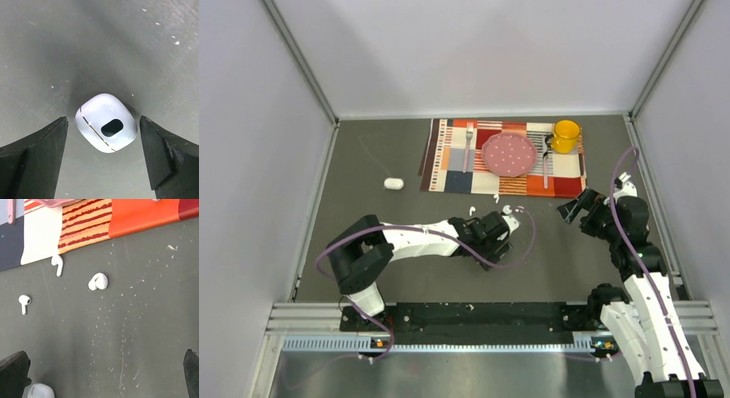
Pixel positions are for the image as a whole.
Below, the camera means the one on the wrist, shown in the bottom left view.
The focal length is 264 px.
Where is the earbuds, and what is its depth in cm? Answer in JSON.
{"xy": [57, 265], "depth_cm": 39.7}
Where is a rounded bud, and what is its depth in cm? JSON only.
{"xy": [98, 281], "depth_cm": 33.7}
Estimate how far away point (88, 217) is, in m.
0.361
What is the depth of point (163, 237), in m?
0.301
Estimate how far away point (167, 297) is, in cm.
29.5
